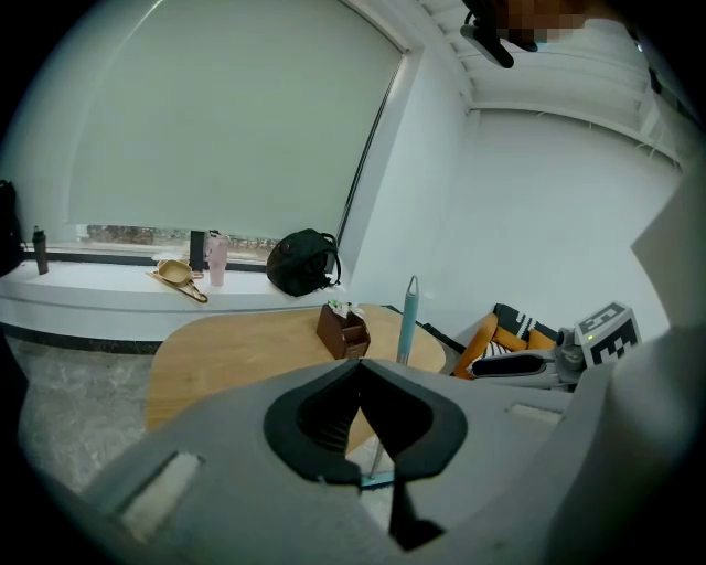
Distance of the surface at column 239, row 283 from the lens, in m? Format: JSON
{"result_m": 0.799}
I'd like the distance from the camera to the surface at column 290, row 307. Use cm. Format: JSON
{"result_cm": 91.9}
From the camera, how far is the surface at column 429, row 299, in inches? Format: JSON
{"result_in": 68.7}
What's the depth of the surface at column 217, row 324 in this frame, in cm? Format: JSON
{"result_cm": 40.6}
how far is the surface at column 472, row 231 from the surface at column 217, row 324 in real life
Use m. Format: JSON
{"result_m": 1.959}
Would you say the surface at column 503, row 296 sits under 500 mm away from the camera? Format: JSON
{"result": false}
